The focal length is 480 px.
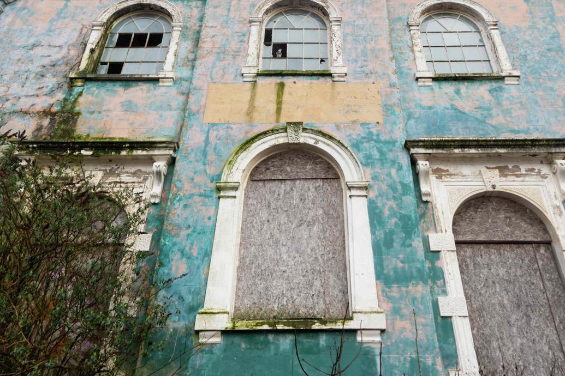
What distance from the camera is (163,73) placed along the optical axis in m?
7.95

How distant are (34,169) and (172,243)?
72.0 inches

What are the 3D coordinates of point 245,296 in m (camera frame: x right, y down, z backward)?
(-0.44, 1.36, -6.16)

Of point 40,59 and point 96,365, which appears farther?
point 40,59

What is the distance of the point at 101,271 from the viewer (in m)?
5.41

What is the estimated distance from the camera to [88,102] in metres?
7.83

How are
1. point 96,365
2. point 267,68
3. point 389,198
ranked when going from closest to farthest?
1. point 96,365
2. point 389,198
3. point 267,68

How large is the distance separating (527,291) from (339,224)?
2586 millimetres

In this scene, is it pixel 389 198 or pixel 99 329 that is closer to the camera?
pixel 99 329

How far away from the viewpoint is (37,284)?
15.8 feet

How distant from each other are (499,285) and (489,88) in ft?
10.6

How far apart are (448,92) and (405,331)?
397 centimetres

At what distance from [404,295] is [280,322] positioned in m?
1.53

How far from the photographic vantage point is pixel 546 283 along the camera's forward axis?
20.3 feet

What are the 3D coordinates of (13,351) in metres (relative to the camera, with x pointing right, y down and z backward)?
(-2.25, 1.37, -4.22)

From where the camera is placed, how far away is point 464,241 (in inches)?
255

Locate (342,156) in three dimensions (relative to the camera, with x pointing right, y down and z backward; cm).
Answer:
(88, -46, -684)

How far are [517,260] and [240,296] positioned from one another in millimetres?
3724

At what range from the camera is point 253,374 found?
541 cm

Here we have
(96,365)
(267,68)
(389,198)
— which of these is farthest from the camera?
(267,68)

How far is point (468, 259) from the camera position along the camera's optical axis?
6.37m

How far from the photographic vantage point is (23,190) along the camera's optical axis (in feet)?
18.8

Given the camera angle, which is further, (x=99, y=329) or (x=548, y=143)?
(x=548, y=143)
